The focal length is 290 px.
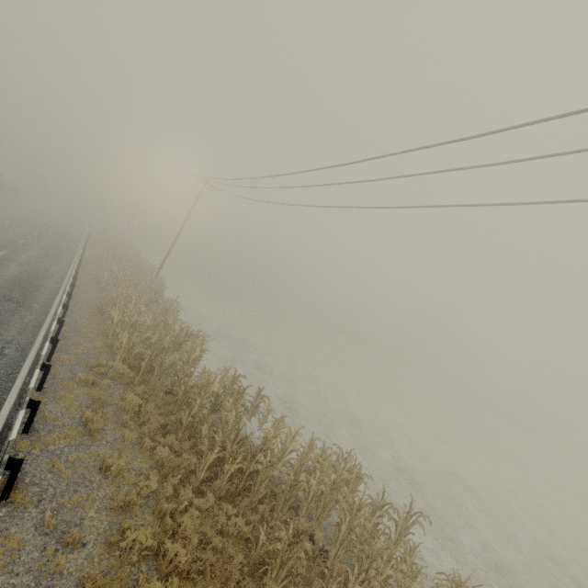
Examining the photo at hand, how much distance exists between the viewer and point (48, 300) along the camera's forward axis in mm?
15383

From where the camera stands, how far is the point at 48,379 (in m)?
9.88

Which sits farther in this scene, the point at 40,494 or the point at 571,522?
the point at 571,522

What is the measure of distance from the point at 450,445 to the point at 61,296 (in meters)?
30.2

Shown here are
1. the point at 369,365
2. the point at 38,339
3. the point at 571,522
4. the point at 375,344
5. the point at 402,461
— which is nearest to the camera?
the point at 38,339

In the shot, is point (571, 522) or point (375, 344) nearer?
point (571, 522)

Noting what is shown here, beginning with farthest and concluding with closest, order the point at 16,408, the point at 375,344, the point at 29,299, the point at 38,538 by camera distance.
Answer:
the point at 375,344 > the point at 29,299 > the point at 16,408 > the point at 38,538

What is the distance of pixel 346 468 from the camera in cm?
1041

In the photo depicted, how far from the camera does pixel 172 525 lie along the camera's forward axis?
22.6 feet

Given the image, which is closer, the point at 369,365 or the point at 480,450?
the point at 480,450

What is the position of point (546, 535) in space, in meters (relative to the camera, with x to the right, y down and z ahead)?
(13.62, 13.03, 15.88)

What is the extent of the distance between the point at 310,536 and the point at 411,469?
10086 mm

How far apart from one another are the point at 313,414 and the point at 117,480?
1204 centimetres

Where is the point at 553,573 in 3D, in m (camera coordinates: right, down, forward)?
(11.12, 11.99, 12.60)

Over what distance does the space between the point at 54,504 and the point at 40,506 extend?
0.23m

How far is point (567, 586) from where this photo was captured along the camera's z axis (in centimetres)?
1214

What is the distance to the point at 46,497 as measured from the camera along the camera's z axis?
6.33 m

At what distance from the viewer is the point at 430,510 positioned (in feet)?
43.2

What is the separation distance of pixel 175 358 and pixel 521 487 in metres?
26.9
